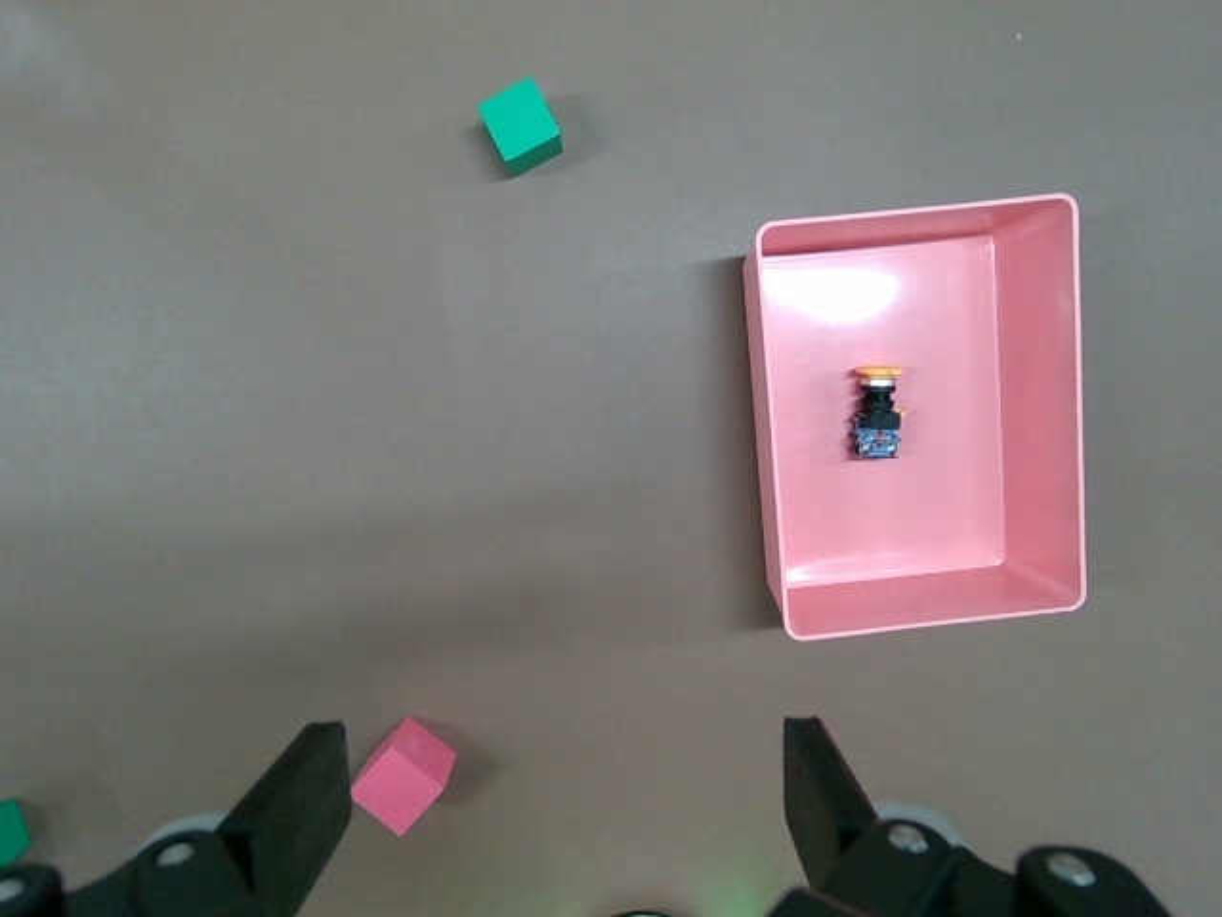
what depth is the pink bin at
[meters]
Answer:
around 0.671 m
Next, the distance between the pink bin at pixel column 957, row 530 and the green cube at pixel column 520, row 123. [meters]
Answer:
around 0.515 m
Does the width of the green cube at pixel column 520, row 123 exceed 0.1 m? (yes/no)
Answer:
no
